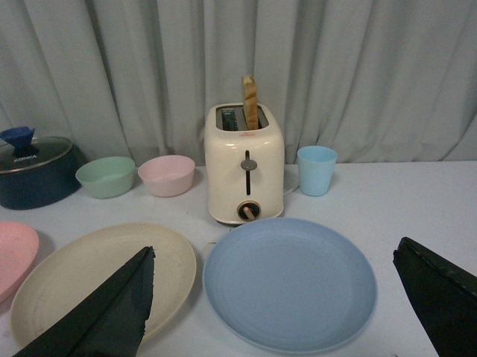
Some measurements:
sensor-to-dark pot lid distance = 614 mm.
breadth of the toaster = 128 mm.
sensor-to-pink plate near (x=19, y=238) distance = 498 mm.
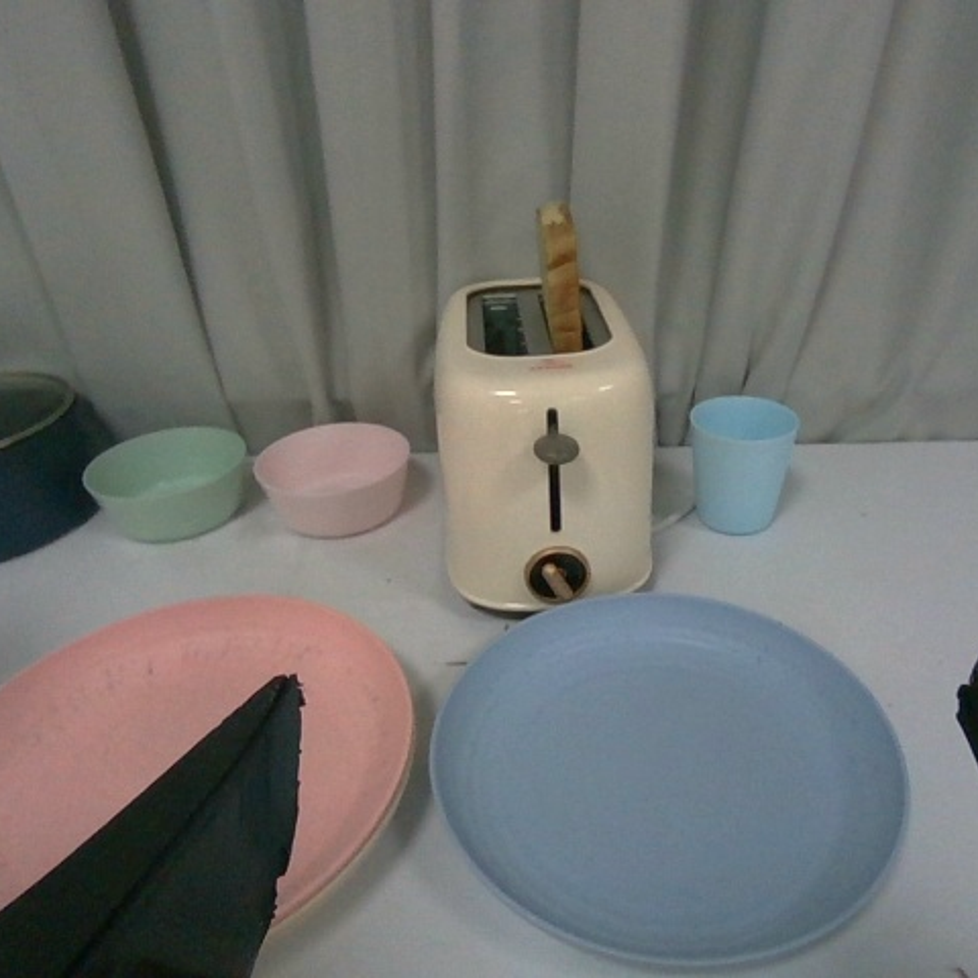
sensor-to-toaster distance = 451 mm.
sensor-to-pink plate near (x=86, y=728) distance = 434 mm.
